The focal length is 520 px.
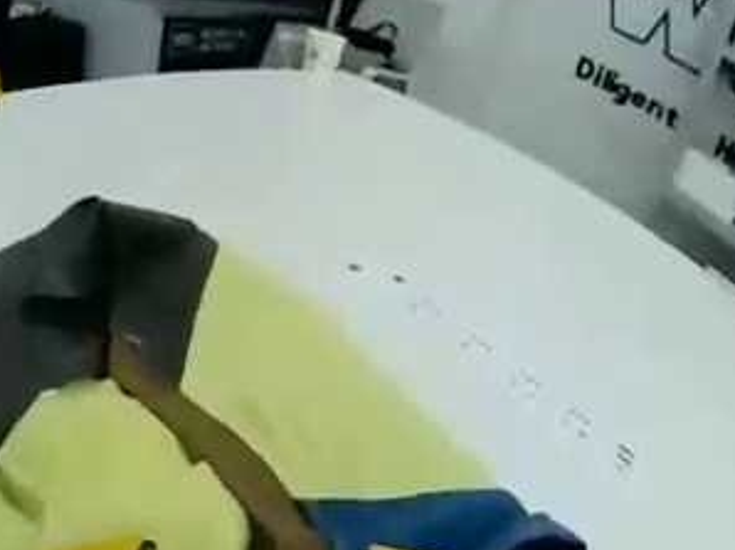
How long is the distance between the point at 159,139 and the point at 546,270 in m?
0.395

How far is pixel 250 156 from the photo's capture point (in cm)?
49.2

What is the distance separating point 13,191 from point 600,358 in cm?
47.5

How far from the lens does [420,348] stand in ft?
1.050

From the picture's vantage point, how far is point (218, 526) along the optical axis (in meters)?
0.177

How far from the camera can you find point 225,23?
2028mm

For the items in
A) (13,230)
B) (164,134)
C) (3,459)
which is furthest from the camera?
(164,134)

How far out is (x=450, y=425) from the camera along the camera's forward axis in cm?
27.3

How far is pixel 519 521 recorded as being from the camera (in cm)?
18.1

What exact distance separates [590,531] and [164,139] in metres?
0.481

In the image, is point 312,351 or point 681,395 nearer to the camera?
point 312,351

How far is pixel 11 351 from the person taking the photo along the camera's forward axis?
0.649ft

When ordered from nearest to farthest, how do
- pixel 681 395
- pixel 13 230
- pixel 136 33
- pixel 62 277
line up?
pixel 62 277
pixel 13 230
pixel 681 395
pixel 136 33

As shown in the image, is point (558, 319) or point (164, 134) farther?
point (164, 134)

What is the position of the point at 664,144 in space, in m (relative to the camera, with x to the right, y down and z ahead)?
(1.391, -0.597, 2.066)

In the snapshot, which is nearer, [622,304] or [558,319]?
[558,319]

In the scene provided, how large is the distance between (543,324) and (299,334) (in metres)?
0.221

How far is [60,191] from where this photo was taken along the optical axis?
346 mm

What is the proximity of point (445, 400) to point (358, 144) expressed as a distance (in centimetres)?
40.2

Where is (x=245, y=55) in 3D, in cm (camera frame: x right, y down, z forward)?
(-51.5, -101.5, 219.9)

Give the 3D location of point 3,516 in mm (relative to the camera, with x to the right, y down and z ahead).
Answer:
(-117, 81, 129)

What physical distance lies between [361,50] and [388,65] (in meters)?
0.123

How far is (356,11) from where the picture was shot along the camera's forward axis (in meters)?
2.337
